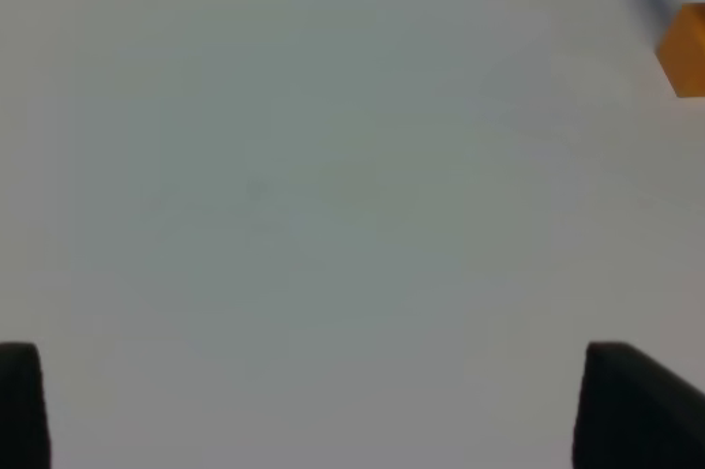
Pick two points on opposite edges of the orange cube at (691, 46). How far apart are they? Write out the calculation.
Physical size ≈ 5.1 cm
Edges: (691, 4), (691, 96)
Apparent size = 96 − 4 = 92 px
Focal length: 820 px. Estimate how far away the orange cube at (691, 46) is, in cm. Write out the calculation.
Distance from the camera = focal length × physical size ÷ apparent size = 820 × 5.1 ÷ 92 = 45.5 cm
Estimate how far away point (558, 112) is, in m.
0.46
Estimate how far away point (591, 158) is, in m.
0.44
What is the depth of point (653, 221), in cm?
41.1
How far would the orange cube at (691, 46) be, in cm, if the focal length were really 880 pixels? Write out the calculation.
Distance from the camera = focal length × physical size ÷ apparent size = 880 × 5.1 ÷ 92 = 48.8 cm
